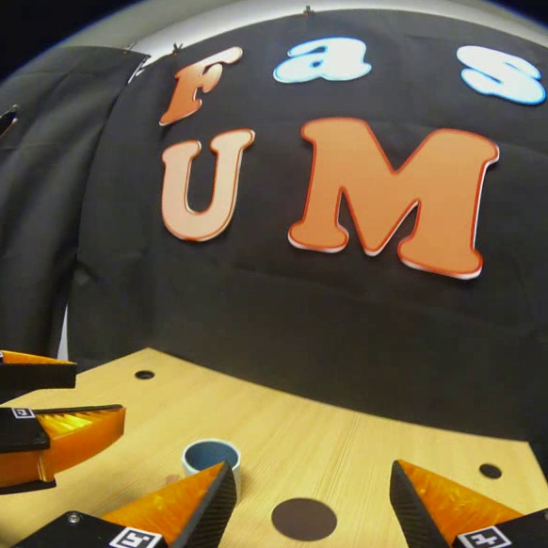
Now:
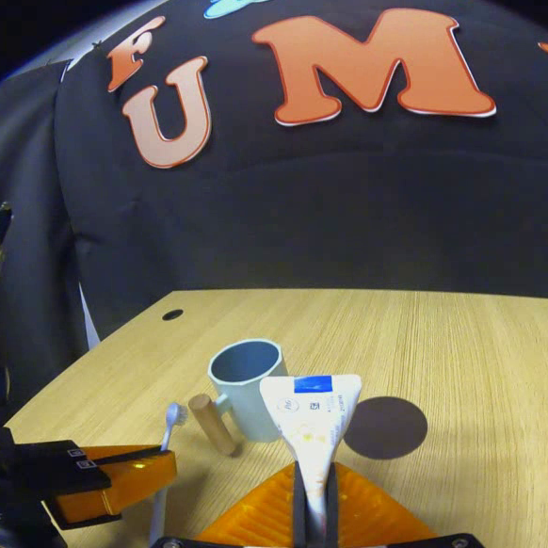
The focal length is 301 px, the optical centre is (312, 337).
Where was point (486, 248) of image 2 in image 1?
[428, 387]
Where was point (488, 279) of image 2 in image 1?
[423, 411]
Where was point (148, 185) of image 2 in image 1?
[157, 242]
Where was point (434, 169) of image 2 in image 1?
[405, 317]
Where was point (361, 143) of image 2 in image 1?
[351, 281]
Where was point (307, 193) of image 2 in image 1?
[292, 310]
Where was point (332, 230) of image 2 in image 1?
[303, 346]
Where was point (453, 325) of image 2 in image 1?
[380, 447]
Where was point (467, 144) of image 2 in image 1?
[441, 301]
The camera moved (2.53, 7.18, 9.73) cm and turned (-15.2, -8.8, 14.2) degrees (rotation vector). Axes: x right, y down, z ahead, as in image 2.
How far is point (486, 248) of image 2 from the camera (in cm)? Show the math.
Same point in image 1: (428, 387)
Lens distortion: too large to triangulate
Depth by eye ≈ 43.8 cm
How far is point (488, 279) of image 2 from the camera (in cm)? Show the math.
Same point in image 1: (423, 411)
Lens distortion: too large to triangulate
Depth by eye ≈ 48.3 cm
